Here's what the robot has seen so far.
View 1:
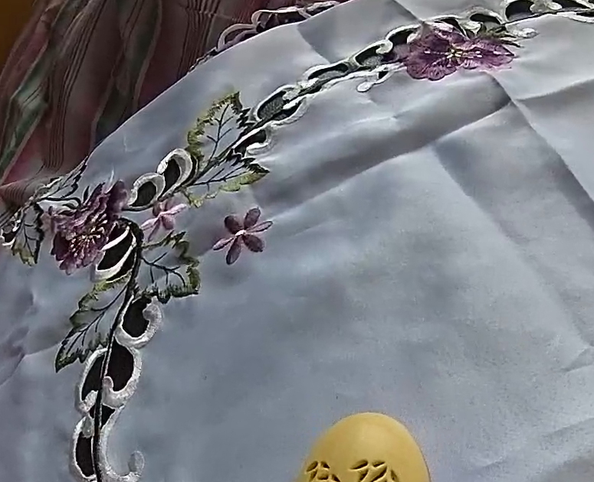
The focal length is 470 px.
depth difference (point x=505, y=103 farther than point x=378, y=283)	3.2 centimeters.
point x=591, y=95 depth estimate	18.4 centimeters.
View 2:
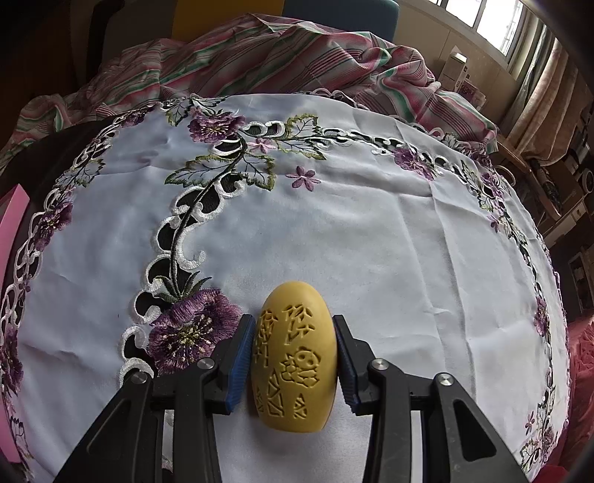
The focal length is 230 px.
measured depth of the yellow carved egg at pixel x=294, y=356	9.1 centimeters.
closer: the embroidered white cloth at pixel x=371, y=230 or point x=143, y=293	Point x=143, y=293.
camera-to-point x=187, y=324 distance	11.6 centimeters.
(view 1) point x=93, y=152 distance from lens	32.7 centimeters.
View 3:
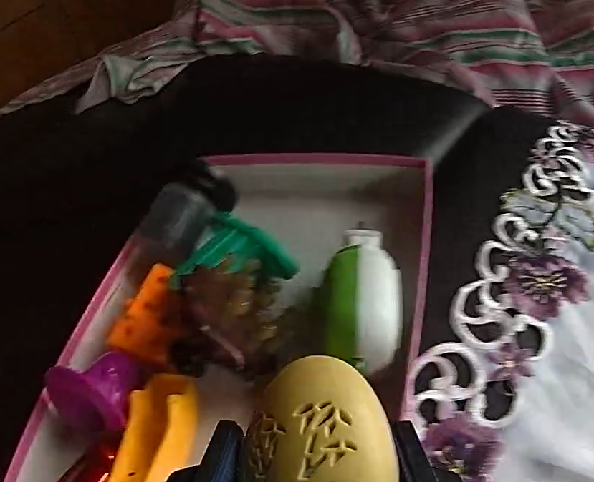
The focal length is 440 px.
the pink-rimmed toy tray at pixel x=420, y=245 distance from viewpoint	23.5 centimeters.
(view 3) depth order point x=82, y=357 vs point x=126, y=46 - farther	Point x=126, y=46.
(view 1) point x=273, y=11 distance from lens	32.7 centimeters.
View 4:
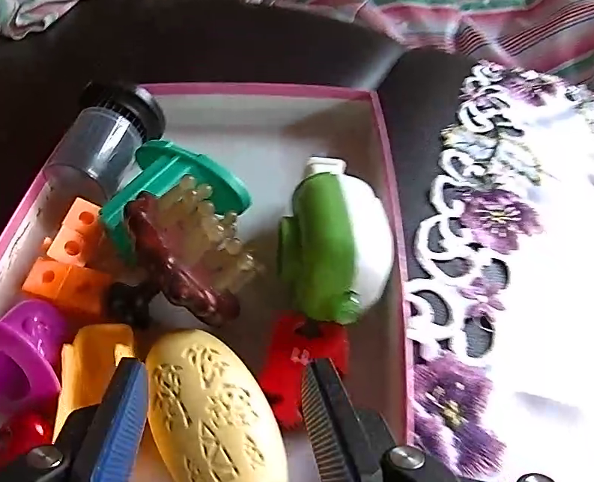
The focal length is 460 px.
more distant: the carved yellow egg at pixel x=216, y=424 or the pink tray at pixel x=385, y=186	The pink tray.
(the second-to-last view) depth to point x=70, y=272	33.4 centimeters.
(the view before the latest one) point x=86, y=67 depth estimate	77.1 centimeters.
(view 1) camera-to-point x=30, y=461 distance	18.5 centimeters.
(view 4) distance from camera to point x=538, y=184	28.8 centimeters.
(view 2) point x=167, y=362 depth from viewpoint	10.2 centimeters.
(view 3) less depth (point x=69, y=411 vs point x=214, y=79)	Point x=69, y=411.
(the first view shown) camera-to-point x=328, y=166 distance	21.4 centimeters.
